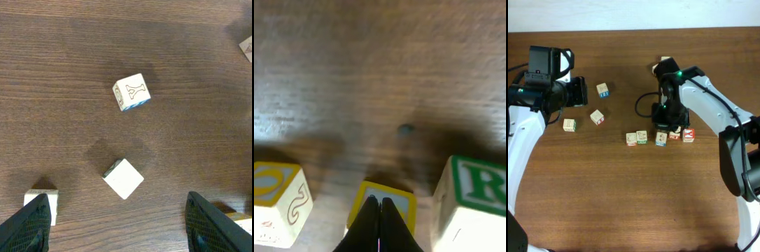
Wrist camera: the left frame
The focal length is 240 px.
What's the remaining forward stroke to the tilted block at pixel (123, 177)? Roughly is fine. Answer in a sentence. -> Depth-wise, along the approach, the tilted block at pixel (123, 177) lies in front of the fingers by 13 centimetres.
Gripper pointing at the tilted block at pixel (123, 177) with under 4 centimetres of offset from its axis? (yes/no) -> no
